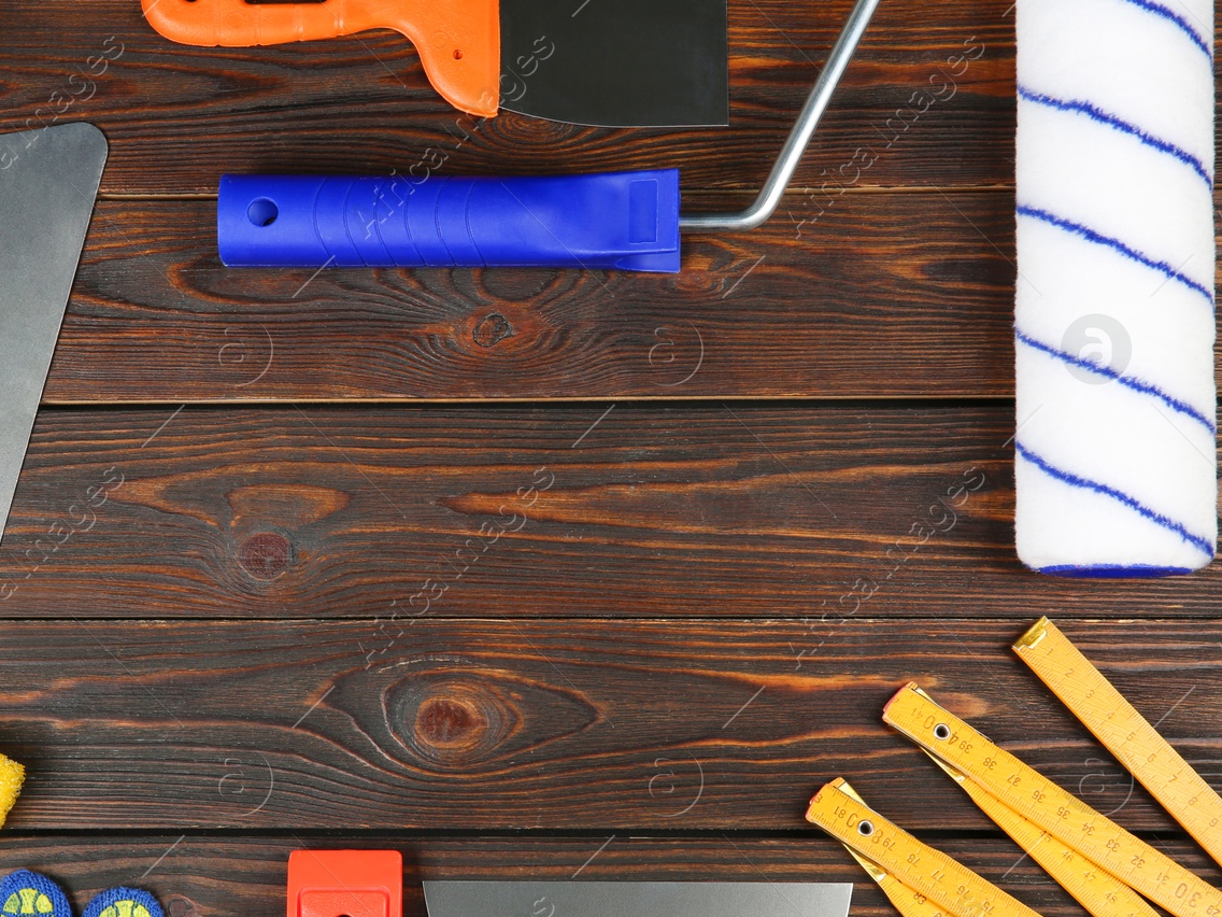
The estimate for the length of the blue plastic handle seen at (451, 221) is 14.5 centimetres.
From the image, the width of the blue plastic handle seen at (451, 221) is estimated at 2.7 centimetres.
